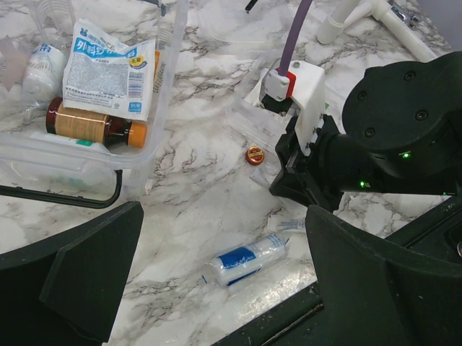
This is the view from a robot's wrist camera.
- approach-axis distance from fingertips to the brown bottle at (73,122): 6 inches
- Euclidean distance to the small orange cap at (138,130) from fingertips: 8 inches
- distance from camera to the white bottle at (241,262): 12 inches
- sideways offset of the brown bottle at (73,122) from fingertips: left by 6 inches
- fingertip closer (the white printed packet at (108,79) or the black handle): the black handle
